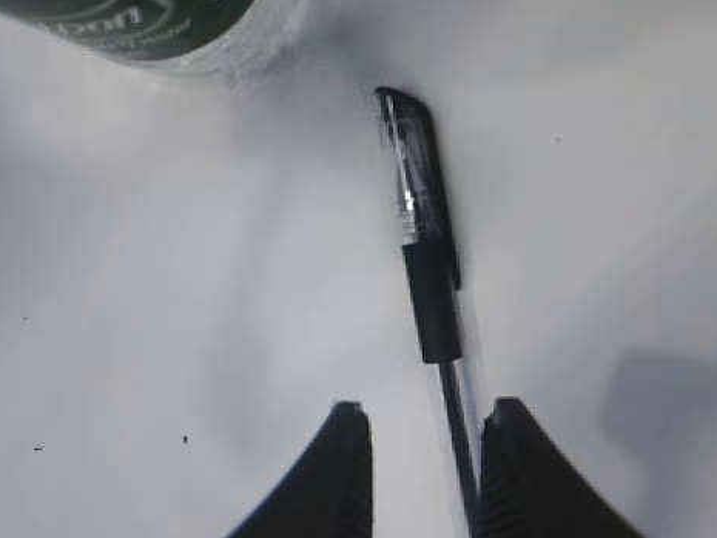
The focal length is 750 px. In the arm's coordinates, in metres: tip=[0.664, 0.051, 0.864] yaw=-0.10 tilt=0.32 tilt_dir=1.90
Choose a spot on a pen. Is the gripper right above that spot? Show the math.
Pen: pixel (424, 255)
Going straight down, the gripper lands at: (454, 332)
Offset right in the image: about -0.008 m
Offset up in the image: about 0.019 m
Image right, in the arm's axes = (cos(yaw), sin(yaw)) = (cos(-0.10), sin(-0.10)) = (0.995, -0.100)
Image up, in the arm's axes = (-sin(yaw), cos(yaw)) = (0.100, 0.995)
Move = offset right * image right + offset up * image up = -0.008 * (0.995, -0.100) + 0.019 * (0.100, 0.995) = (-0.006, 0.020) m
New position = tip + move = (0.664, 0.051) + (-0.006, 0.020) = (0.658, 0.071) m
Length of the move = sqrt((-0.006)^2 + 0.020^2) = 0.021 m
Lined up (within 0.02 m)? 0.021 >= 0.02, so no
